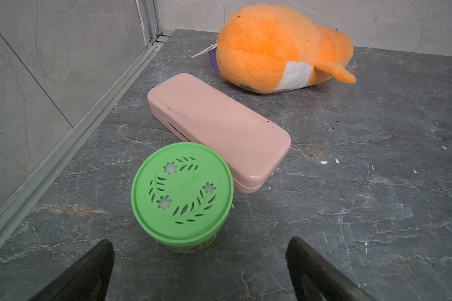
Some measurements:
Query: Would the tool's pointing direction hit within 10 millimetres of the pink case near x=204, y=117?
Result: No.
Query: How far must I push the gripper forward so the fingertips line up with the pink case? Tell me briefly.
Result: 124 millimetres forward.
